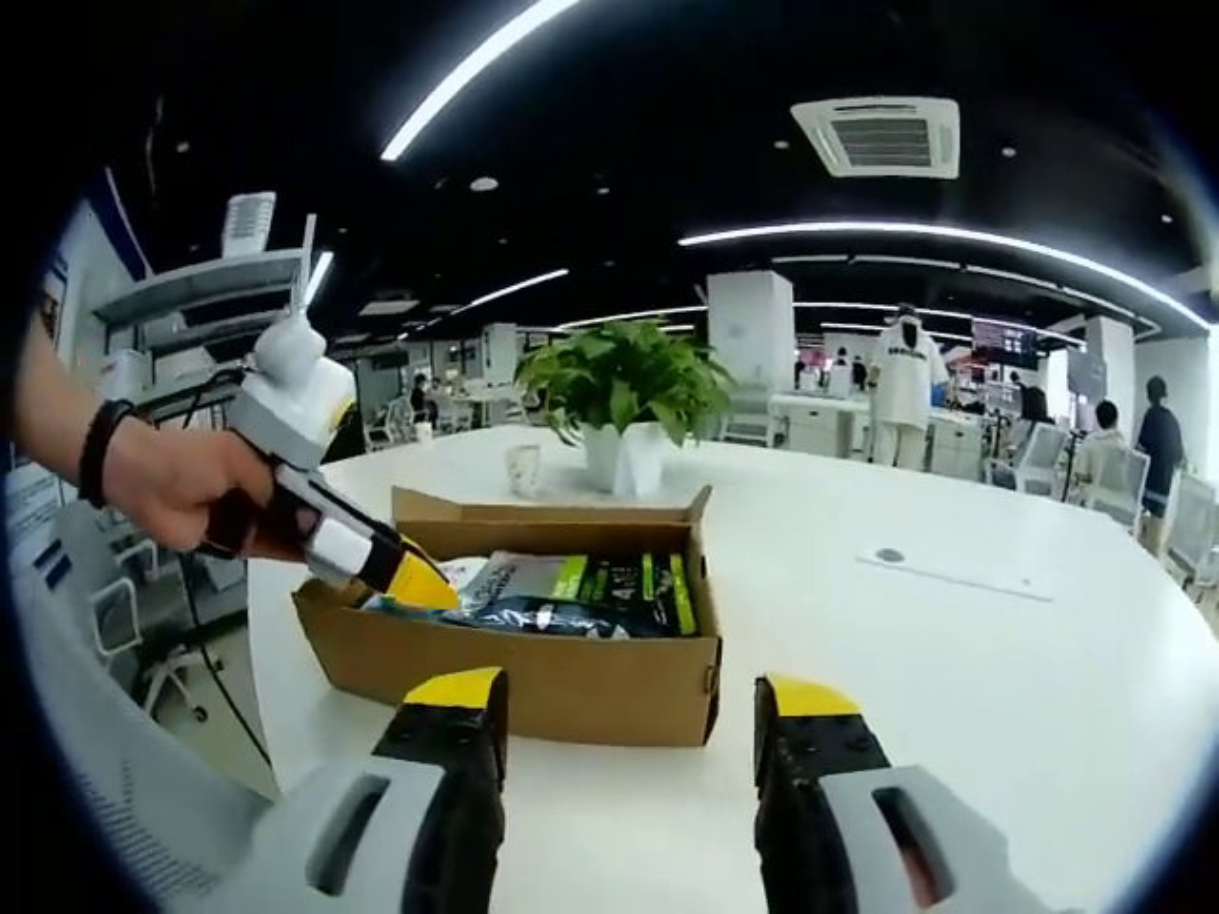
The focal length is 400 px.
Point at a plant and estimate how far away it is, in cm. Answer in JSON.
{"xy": [616, 376], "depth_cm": 62.0}
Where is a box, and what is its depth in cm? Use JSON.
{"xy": [578, 690], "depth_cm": 19.7}
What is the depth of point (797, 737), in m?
0.07
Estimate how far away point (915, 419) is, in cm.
211.9
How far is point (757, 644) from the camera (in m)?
0.30
